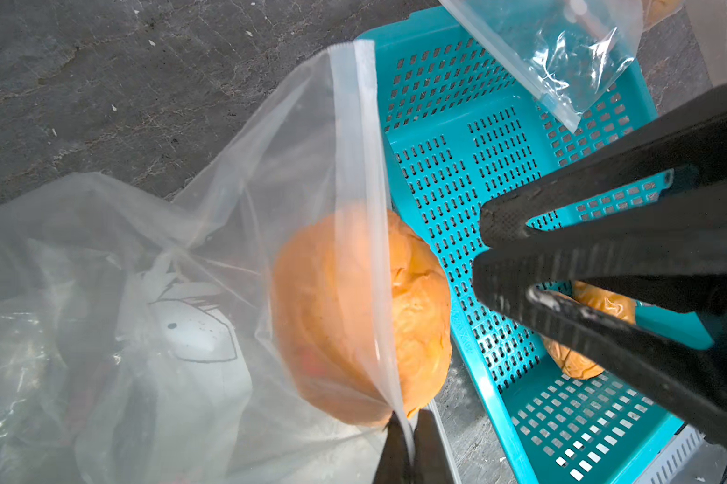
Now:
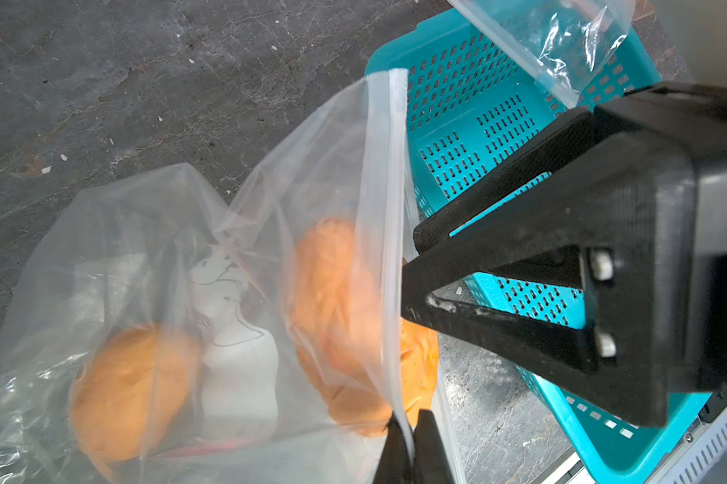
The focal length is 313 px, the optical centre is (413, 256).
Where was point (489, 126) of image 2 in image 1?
[479, 135]
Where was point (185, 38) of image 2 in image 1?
[144, 16]
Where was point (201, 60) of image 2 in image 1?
[164, 42]
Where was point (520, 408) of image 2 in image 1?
hidden
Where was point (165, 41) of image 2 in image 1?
[121, 18]
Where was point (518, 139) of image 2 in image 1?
[508, 153]
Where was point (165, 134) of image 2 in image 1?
[120, 127]
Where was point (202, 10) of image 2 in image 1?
out of view
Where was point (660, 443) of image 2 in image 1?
[635, 471]
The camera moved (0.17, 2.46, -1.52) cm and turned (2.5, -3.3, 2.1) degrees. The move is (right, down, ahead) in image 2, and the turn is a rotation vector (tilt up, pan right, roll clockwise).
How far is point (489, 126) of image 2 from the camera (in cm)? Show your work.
Same point in image 1: (479, 135)
Lens distortion: small, but non-square pixels can throw off triangulation
Depth by eye ≈ 35.2 cm
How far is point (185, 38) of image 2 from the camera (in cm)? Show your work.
Same point in image 1: (144, 16)
Lens distortion: small, but non-square pixels can throw off triangulation
Depth by eye ≈ 28.4 cm
